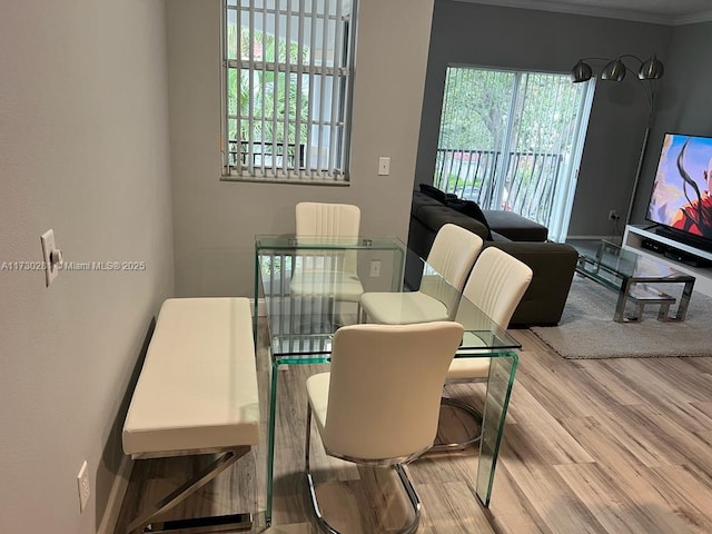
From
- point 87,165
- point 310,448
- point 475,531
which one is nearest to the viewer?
point 87,165

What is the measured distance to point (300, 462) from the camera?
2.22 metres

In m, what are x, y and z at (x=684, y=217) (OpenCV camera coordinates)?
(3.30, -0.50, 5.22)

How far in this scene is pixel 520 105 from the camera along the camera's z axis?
584 centimetres

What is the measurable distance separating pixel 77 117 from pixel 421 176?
4.73 metres

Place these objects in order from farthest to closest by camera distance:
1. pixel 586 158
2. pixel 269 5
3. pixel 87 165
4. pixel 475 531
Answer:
pixel 586 158 > pixel 269 5 > pixel 475 531 > pixel 87 165

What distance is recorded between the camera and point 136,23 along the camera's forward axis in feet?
6.89

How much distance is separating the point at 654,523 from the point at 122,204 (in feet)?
7.72

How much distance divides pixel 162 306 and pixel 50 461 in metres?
1.30

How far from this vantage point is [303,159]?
3371mm

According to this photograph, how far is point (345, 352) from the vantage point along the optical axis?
4.80 feet

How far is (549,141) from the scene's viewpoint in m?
6.07

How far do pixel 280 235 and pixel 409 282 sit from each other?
43.5 inches

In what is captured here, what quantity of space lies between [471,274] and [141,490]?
1685 mm

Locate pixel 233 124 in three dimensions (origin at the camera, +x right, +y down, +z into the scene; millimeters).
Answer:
(-763, -887, 3225)

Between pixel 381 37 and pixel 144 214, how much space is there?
5.83 ft

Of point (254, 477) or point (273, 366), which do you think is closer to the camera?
point (273, 366)

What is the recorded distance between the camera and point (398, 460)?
1.71 meters

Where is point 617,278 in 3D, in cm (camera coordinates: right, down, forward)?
(202, 9, 401)

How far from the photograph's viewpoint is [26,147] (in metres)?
1.04

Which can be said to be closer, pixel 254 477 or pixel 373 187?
pixel 254 477

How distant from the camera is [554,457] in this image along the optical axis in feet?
7.73
